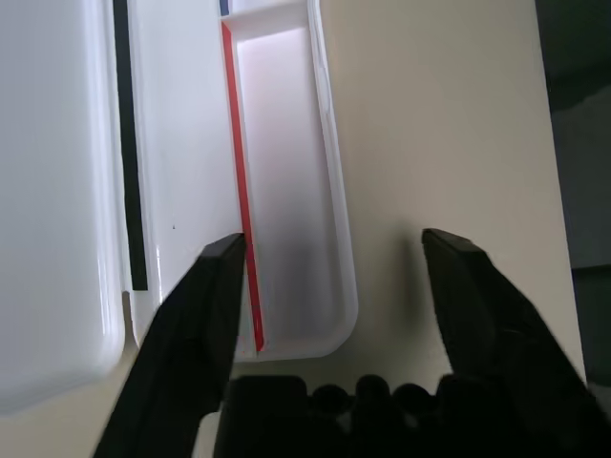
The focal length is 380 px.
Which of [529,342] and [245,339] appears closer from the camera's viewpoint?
[529,342]

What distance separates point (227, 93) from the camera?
0.520ft

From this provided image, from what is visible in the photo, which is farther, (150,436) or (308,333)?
(308,333)

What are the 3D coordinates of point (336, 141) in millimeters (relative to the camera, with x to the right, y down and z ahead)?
(12, -36, 150)

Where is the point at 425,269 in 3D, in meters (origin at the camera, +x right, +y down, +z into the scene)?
(0.045, 0.014, 0.141)

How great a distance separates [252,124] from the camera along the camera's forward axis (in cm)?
15.6

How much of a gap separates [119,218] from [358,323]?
10.2 centimetres

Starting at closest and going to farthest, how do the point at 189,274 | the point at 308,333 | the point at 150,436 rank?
1. the point at 150,436
2. the point at 189,274
3. the point at 308,333

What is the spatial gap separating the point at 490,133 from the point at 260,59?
3.82 inches

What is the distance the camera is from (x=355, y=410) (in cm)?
6.0

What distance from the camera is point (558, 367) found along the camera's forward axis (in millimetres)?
66

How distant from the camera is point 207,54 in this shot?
161mm

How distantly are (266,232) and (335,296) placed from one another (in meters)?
0.04

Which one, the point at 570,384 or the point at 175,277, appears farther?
the point at 175,277

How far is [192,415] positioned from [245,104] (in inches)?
4.75

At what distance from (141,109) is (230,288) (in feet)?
0.34

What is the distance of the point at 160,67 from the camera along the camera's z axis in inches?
6.45

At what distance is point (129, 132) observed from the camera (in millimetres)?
159

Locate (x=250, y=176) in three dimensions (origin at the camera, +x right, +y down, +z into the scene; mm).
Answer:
(-22, -23, 153)

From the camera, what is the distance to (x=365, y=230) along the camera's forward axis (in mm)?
147

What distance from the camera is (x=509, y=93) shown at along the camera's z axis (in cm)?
14.4

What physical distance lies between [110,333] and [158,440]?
0.09m

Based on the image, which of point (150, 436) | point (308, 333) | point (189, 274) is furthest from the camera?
point (308, 333)
